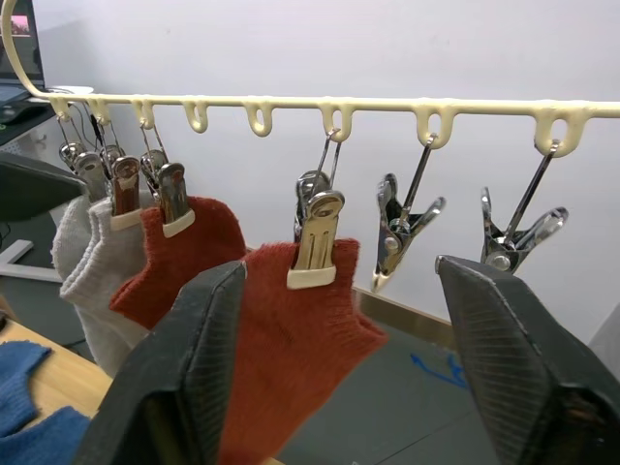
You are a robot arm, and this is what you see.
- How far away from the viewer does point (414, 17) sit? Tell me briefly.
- Point (414, 17) appears at a camera distance of 0.728 meters.
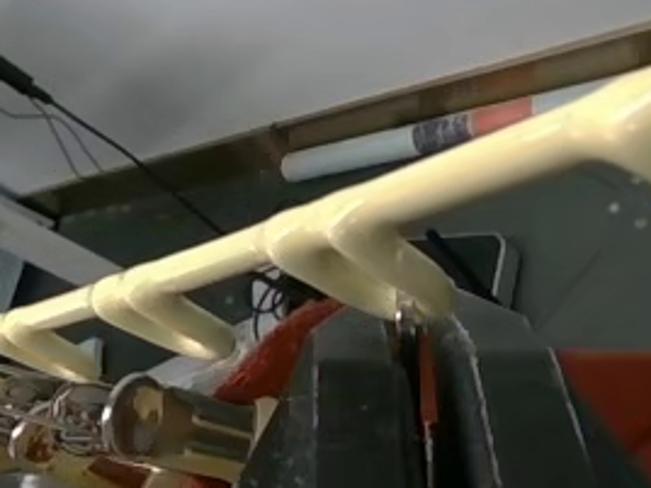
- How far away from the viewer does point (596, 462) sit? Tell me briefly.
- Point (596, 462) appears at a camera distance of 0.069 meters.
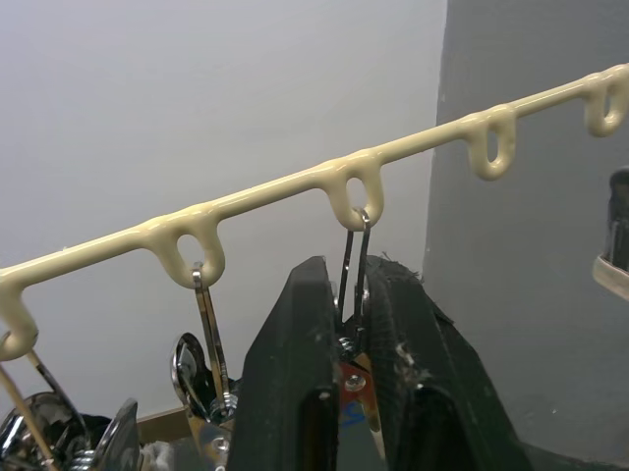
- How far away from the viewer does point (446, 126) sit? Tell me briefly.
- Point (446, 126) appears at a camera distance of 0.110 meters.
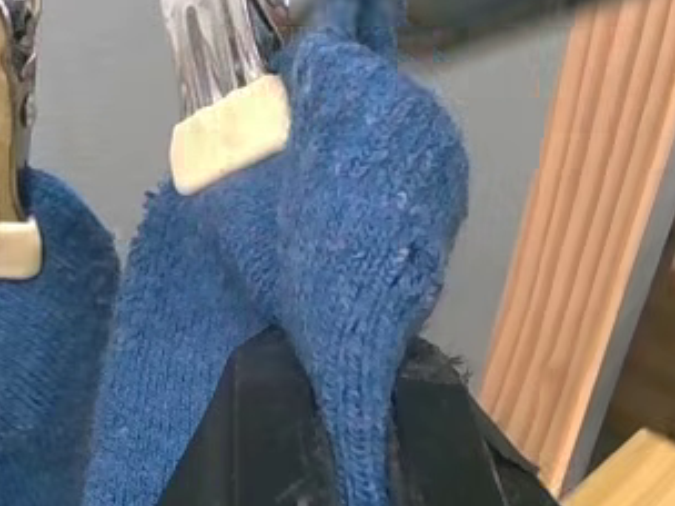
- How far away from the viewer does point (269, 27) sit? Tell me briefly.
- Point (269, 27) appears at a camera distance of 0.124 meters.
